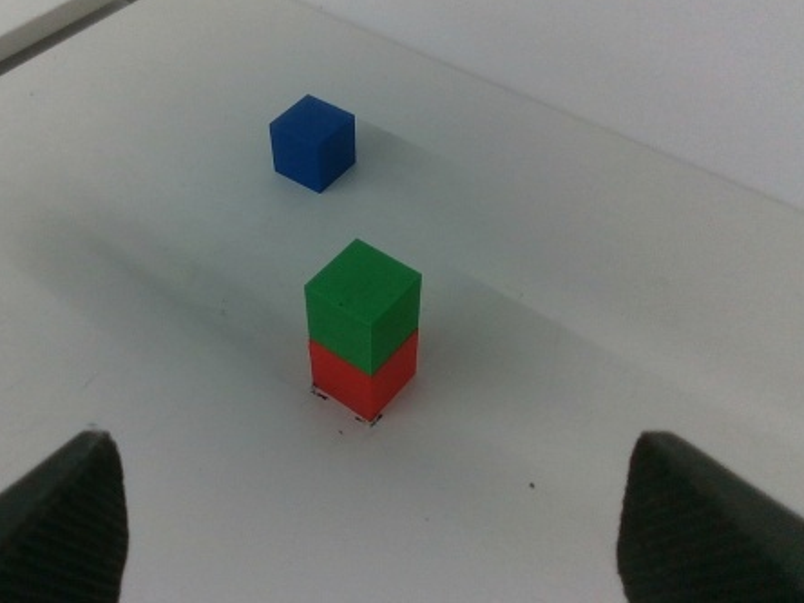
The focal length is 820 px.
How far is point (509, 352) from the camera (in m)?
0.56
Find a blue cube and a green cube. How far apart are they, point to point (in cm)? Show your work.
Blue cube: at (312, 131), depth ≈ 65.2 cm
Green cube: at (363, 294), depth ≈ 46.4 cm
Gap across the image ≈ 13.0 cm
Depth gap = 65.2 - 46.4 = 18.8 cm
Total distance = sqrt(gap across the image^2 + depth gap^2) = sqrt(13.0^2 + 18.8^2) = 22.9 cm
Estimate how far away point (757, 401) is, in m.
0.53
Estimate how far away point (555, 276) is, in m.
0.61
